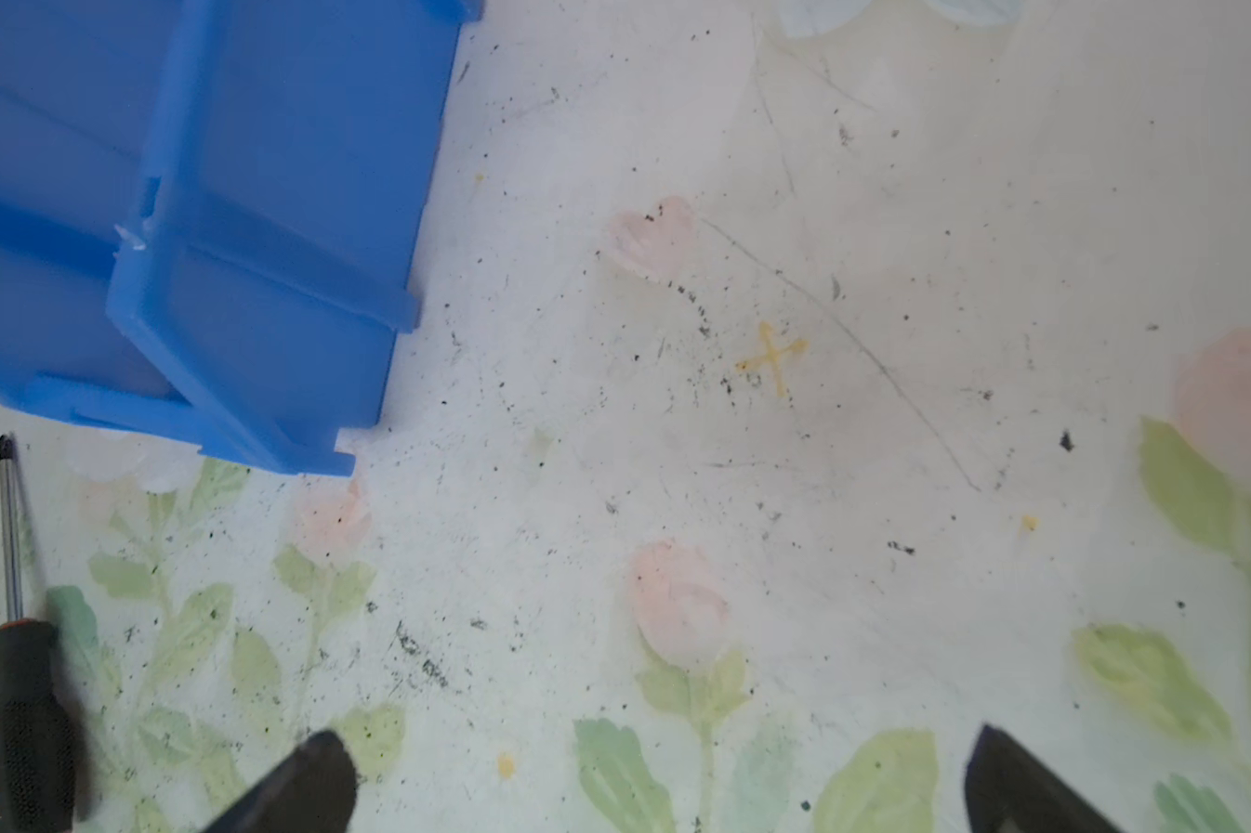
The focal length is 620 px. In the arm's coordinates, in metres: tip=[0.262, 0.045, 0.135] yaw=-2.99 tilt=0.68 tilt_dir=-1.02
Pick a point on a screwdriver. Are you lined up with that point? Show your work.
Screwdriver: pixel (25, 745)
Where the gripper would land if lowered vertically: (764, 616)
Gap right in the picture ≈ -0.333 m
Gap up in the picture ≈ -0.061 m
Picture right, in the arm's axes = (cos(yaw), sin(yaw)) = (cos(-2.99), sin(-2.99)) = (-0.989, -0.151)
Picture up, in the arm's axes = (-sin(yaw), cos(yaw)) = (0.151, -0.989)
Move = gap right · picture right + gap up · picture up = -0.333 · (-0.989, -0.151) + (-0.061) · (0.151, -0.989) = (0.320, 0.111) m
Goal = tip + move = (0.262, 0.045) + (0.320, 0.111) = (0.582, 0.156) m
Length of the move = √(0.320² + 0.111²) = 0.339 m
Lined up (within 0.02 m)? 0.339 ≥ 0.02, so no
